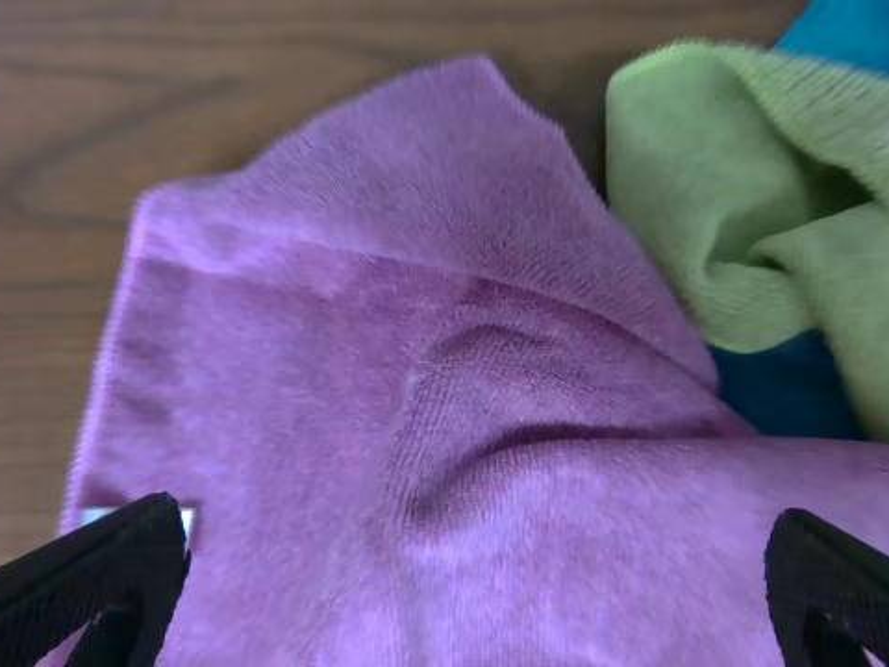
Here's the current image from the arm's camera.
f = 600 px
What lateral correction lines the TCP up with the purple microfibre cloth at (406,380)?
0.9 in to the left
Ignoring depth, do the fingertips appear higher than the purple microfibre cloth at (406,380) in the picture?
no
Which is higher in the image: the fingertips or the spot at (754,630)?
the fingertips
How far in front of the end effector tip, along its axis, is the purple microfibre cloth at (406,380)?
4.3 in
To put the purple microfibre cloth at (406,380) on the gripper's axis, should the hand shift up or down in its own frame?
down
